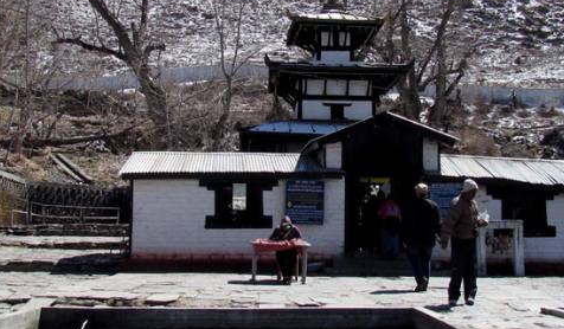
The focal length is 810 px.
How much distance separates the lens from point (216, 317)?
9517 mm

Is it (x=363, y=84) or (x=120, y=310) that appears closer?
(x=120, y=310)

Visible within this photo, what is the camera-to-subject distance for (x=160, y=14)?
77128 millimetres

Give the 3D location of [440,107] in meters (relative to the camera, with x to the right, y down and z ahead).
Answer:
(7.66, -2.78, 38.82)

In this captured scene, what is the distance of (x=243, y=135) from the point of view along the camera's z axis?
2650 centimetres

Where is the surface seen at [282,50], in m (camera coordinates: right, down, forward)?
(0.05, -9.33, 65.60)

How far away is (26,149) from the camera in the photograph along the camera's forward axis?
138ft

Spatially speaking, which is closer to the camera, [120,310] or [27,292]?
[120,310]

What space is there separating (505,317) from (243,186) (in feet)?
33.0

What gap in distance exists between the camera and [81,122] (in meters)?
50.9

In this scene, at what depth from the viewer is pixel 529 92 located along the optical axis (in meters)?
64.9

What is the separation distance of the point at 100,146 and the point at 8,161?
32.8 ft

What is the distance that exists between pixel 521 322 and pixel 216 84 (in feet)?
137

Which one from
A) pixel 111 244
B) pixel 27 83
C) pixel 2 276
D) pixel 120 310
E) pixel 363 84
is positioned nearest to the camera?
pixel 120 310

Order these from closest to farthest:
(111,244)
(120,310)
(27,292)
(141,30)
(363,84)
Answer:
1. (120,310)
2. (27,292)
3. (111,244)
4. (363,84)
5. (141,30)

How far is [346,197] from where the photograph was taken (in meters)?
18.5

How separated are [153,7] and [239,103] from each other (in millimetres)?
27836

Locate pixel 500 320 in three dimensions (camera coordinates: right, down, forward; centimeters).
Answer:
(249, 178, 922)

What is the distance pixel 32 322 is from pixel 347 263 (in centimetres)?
901

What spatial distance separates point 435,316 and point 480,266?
8.35 metres

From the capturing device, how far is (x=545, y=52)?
77366mm

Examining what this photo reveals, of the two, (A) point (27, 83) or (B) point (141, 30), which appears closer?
(A) point (27, 83)

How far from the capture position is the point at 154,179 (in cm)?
1762
